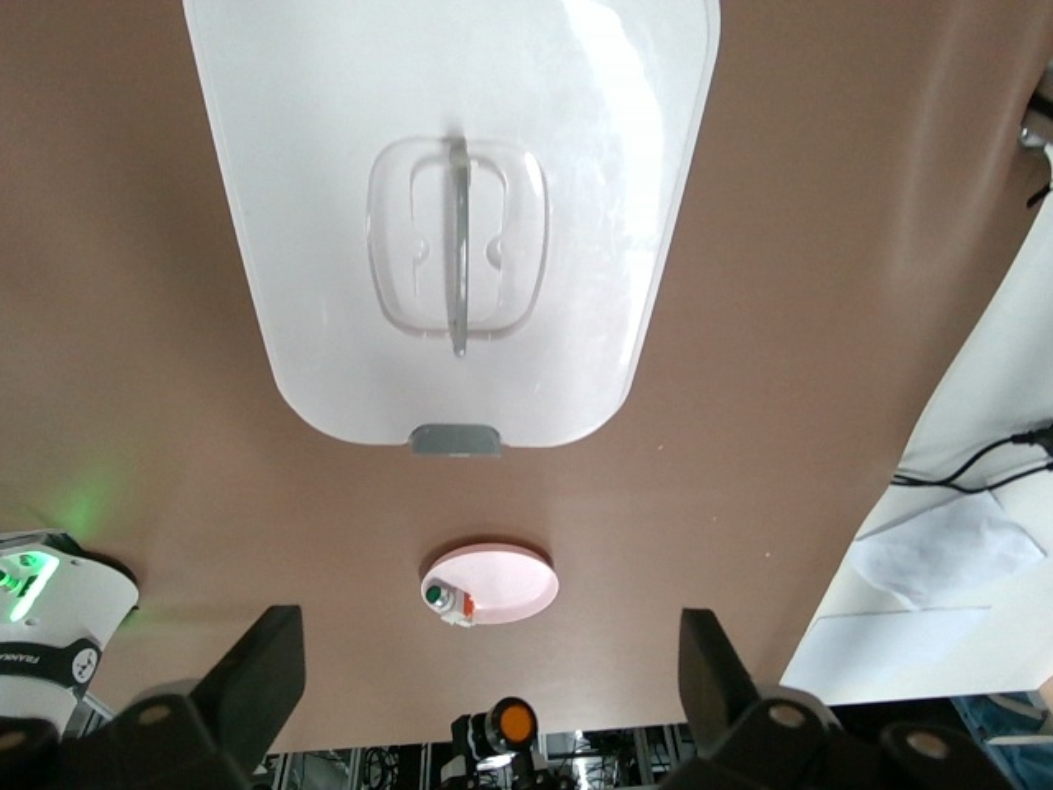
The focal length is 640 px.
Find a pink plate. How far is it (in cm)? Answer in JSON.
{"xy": [510, 585], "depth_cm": 87.0}
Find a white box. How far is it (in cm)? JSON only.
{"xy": [451, 99], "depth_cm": 29.7}
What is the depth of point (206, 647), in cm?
95.9
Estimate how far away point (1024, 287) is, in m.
0.585
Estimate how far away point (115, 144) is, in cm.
44.7
